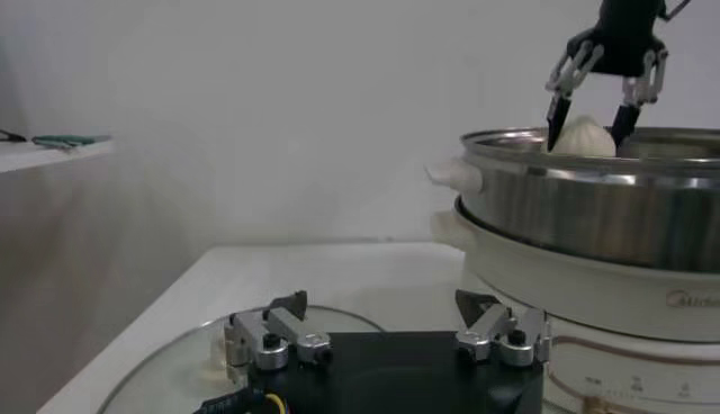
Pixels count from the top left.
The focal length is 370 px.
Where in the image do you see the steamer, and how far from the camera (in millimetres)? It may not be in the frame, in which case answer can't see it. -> column 596, row 226, 250 millimeters
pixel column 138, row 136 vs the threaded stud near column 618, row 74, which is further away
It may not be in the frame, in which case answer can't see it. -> can't see it
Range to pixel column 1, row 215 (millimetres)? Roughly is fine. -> Pixel column 1, row 215 sits about 691 millimeters away.
